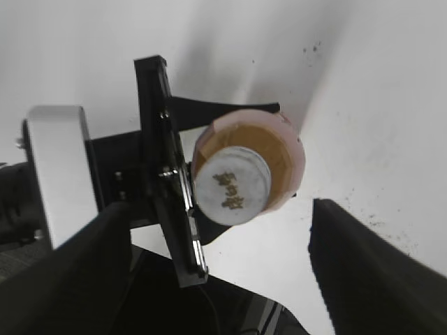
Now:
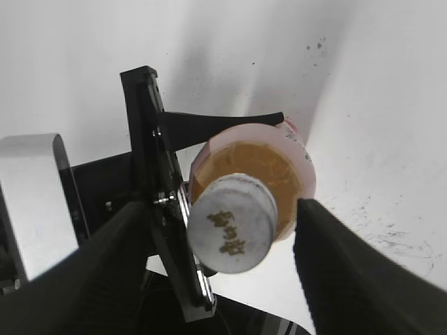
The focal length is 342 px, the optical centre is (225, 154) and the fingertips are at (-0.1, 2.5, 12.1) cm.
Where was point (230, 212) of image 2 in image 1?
[232, 174]
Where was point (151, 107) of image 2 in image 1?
[160, 92]
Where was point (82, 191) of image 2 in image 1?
[96, 161]
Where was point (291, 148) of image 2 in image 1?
[285, 131]
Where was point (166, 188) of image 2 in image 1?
[170, 163]
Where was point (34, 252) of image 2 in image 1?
[58, 205]
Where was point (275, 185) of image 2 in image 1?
[270, 160]
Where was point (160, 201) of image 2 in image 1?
[165, 174]
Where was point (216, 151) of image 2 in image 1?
[219, 129]
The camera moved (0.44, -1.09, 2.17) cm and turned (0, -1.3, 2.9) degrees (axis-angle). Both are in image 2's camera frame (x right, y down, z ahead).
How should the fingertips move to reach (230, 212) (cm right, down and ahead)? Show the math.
In image 1: (232, 174)
Lens distortion: small
Corrected for the turn = (232, 174) rotated by (0, 1.3, -2.9) degrees = (241, 173)
Parallax in y = 173 - 212 = -39 px
Pixels from centre = 173 - 154 = 19 px
Depth = (focal length * move down - pixels from centre * move ahead) / parallax = (342 * (-1.09) - 19 * 2.17) / (-39) = (-372.78 - 41.23) / (-39) = -414.01 / (-39) = 10.6 cm
Right of the camera = (x - centre x) * depth / focal length = (230 - 225) * 10.6 / 342 = 0.2 cm
Down from the camera = (y - centre y) * depth / focal length = (212 - 154) * 10.6 / 342 = 1.8 cm
From the fingertips = (right, down, depth) - fingertips = (0.2, 1.8, 10.6) - (-0.1, 2.5, 12.1) = (0.3, -0.7, -1.5) cm
Between the fingers? maybe
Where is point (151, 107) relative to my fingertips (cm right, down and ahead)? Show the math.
In image 1: (160, 92)
Lens distortion: small
Corrected for the turn = (160, 92) rotated by (0, 1.3, -2.9) degrees = (165, 95)
Parallax in x = 165 - 151 = 14 px
Pixels from centre = 165 - 225 = -60 px
Depth = (focal length * move right - pixels from centre * move ahead) / parallax = (342 * 0.44 - (-60) * 2.17) / 14 = (150.48 - (-130.2)) / 14 = 280.68 / 14 = 20.0 cm
Right of the camera = (x - centre x) * depth / focal length = (151 - 225) * 20.0 / 342 = -4.3 cm
Down from the camera = (y - centre y) * depth / focal length = (107 - 154) * 20.0 / 342 = -2.7 cm
From the fingertips = (right, down, depth) - fingertips = (-4.3, -2.7, 20.0) - (-0.1, 2.5, 12.1) = (-4.2, -5.2, 7.9) cm
Between the fingers? no
